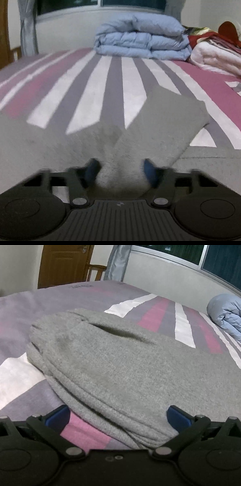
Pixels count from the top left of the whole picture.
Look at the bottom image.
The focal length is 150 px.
> How far into the scene is the door at (64, 259), counting from the camera in centimetres? Leave out the unit.
151.5
> I need the actual distance from the surface at (4, 308) to the door at (64, 259), not the on-screen one. In centimetres, please. Leave out the unit.
179.7
> Camera-to-surface at (235, 315) range in centimetres? Leave out the unit.
67.2
> Now find how far the surface at (174, 259) is from the surface at (0, 418). In centimetres, please. Leave out the unit.
188.3
> The surface at (0, 418) — depth in centimetres? Leave out the unit.
7.3
> Range to the surface at (4, 308) in centimetres? Leave out the unit.
27.9
> How far does the surface at (128, 382) lie from the point of view of this shot in centimetres? Leave out the unit.
15.9
